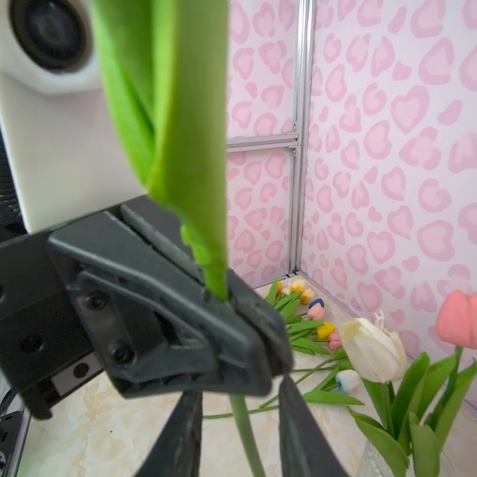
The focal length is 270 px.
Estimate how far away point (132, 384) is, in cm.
9.9
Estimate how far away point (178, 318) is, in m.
0.067
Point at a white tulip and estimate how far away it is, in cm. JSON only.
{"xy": [372, 346], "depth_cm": 18.6}
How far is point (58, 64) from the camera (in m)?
0.084
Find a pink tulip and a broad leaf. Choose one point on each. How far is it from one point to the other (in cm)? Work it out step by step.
Pink tulip: at (462, 326), depth ≈ 22.5 cm
Broad leaf: at (319, 396), depth ≈ 48.2 cm
Offset in the image plane ≈ 20.1 cm
Depth offset = 48.2 - 22.5 = 25.7 cm
Total distance = sqrt(offset in the image plane^2 + depth offset^2) = sqrt(20.1^2 + 25.7^2) = 32.6 cm
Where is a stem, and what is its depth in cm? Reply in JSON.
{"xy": [210, 416], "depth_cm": 47.0}
